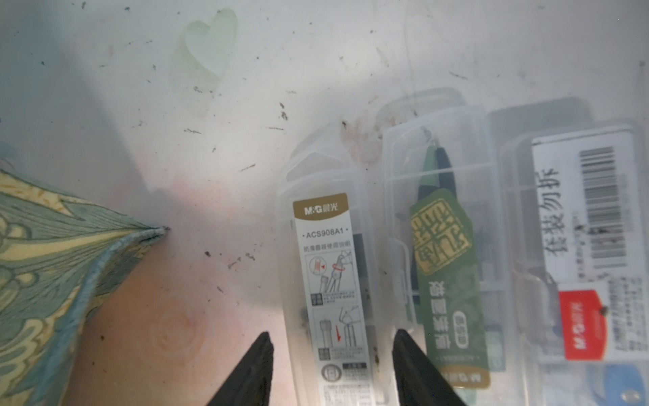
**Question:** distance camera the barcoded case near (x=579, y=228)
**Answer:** 79 millimetres

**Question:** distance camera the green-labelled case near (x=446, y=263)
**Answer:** 87 millimetres

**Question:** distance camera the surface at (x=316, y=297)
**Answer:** 97 millimetres

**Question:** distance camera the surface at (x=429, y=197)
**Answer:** 88 millimetres

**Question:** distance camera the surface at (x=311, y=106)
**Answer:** 117 millimetres

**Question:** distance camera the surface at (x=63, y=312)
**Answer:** 92 millimetres

